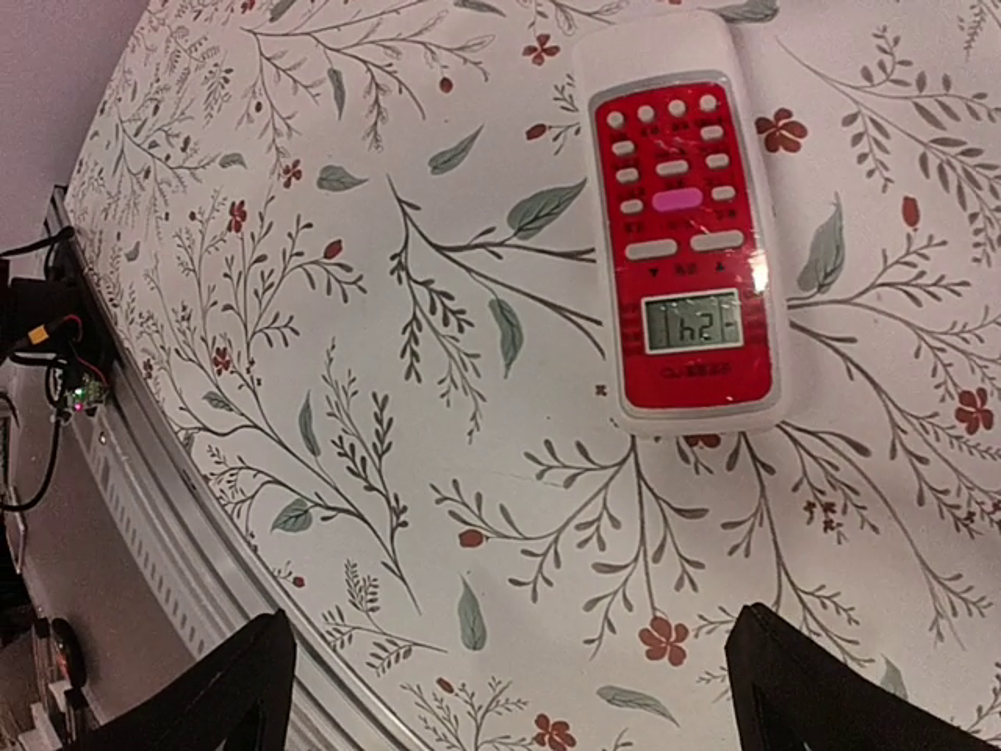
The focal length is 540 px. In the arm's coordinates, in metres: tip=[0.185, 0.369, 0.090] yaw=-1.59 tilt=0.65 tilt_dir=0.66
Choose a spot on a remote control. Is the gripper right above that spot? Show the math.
Remote control: at (696, 313)
Going straight down, the gripper lands at: (614, 545)
Error right in the picture ≈ 0.030 m
Error up in the picture ≈ 0.070 m
Picture right, in the arm's axes = (cos(yaw), sin(yaw)) = (cos(-1.59), sin(-1.59)) = (-0.019, -1.000)
Picture up, in the arm's axes = (-sin(yaw), cos(yaw)) = (1.000, -0.019)
Move = error right × picture right + error up × picture up = 0.030 × (-0.019, -1.000) + 0.070 × (1.000, -0.019) = (0.069, -0.031) m
New position = tip + move = (0.185, 0.369) + (0.069, -0.031) = (0.254, 0.338) m
Length of the move = √(0.069² + (-0.031)²) = 0.076 m
Lined up (within 0.02 m)? 0.076 ≥ 0.02, so no
